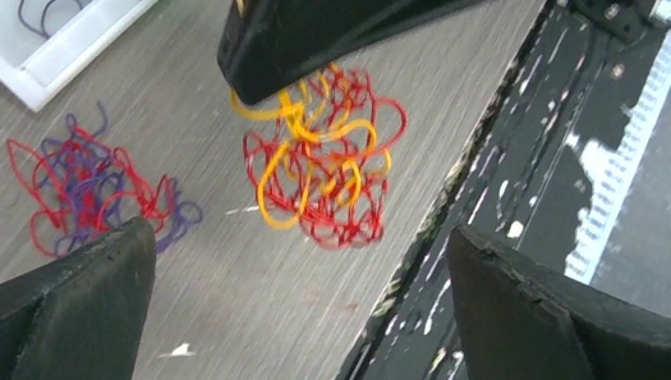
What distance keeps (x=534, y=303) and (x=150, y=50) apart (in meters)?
0.368

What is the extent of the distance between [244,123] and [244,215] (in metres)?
0.068

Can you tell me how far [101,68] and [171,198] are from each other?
108 millimetres

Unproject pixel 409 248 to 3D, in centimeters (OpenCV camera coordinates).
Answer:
(5.5, 4.4, 42.0)

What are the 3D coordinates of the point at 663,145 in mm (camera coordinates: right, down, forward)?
(283, -39, 488)

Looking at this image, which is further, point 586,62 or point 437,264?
point 586,62

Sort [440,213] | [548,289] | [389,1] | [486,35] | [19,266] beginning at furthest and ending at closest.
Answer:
1. [486,35]
2. [440,213]
3. [19,266]
4. [389,1]
5. [548,289]

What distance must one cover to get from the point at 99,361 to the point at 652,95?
0.519 metres

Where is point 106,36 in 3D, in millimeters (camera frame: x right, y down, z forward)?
(-154, -103, 359)

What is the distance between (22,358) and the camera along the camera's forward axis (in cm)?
8.0

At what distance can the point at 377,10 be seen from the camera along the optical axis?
134 millimetres

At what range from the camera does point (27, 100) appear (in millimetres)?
336

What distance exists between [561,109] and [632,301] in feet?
0.536

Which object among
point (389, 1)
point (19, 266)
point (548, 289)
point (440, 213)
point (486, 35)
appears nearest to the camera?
point (548, 289)

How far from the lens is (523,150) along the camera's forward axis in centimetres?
45.6

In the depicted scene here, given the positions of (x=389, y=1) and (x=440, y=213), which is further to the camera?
(x=440, y=213)

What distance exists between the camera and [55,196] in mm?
364

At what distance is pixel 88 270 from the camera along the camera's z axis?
104mm

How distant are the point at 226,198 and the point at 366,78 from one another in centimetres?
14.4

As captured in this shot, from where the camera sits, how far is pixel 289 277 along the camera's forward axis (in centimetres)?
39.4

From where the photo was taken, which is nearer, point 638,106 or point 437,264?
point 437,264

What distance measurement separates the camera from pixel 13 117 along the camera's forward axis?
1.201 ft

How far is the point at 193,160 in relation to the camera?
39.1cm
